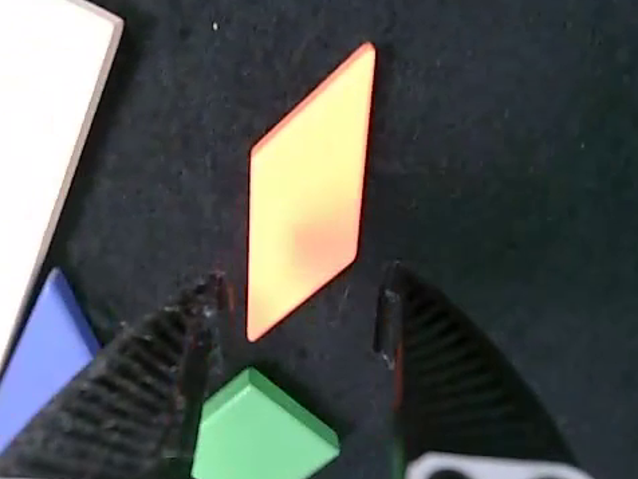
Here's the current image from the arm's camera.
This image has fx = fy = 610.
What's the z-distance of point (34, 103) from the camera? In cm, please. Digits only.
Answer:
13.4
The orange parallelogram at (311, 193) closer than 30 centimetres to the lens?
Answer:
yes
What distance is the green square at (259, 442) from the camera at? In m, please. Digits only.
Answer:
0.172
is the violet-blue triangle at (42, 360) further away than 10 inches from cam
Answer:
no
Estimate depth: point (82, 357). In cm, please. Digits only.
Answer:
16.0
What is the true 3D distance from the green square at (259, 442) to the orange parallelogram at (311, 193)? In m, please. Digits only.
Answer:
0.074
